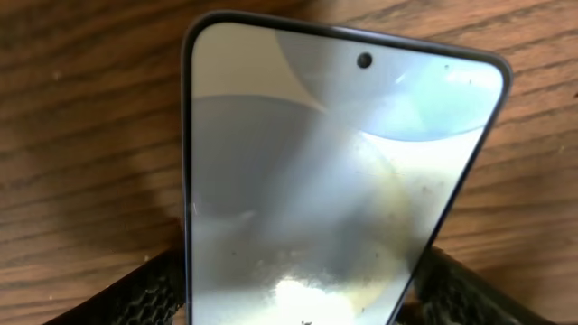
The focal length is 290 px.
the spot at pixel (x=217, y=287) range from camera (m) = 0.096
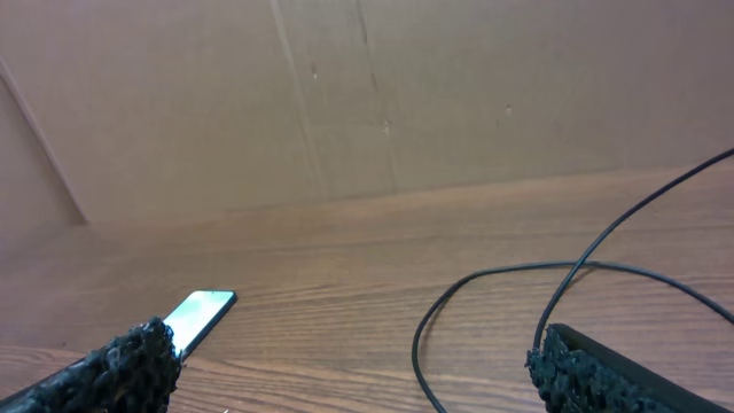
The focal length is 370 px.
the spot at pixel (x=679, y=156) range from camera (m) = 0.510
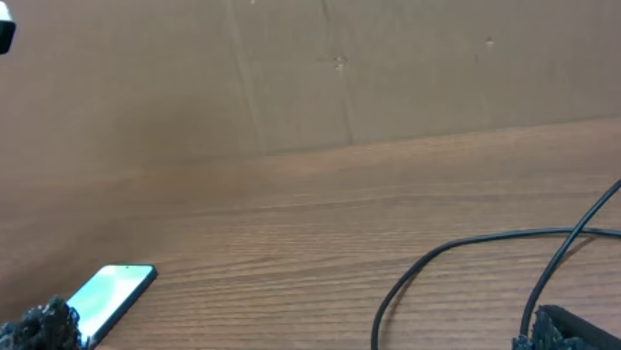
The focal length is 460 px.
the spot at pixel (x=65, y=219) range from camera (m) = 0.662
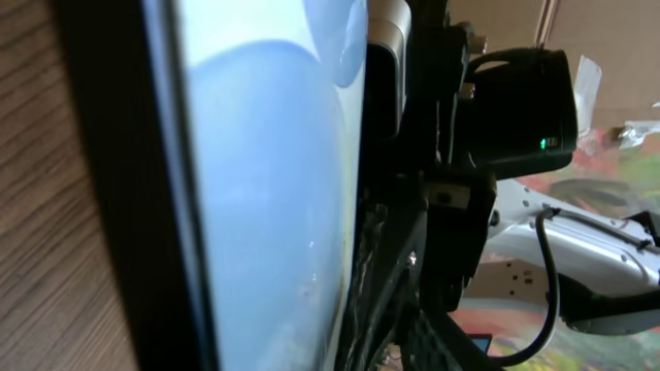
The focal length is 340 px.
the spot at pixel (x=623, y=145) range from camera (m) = 0.865
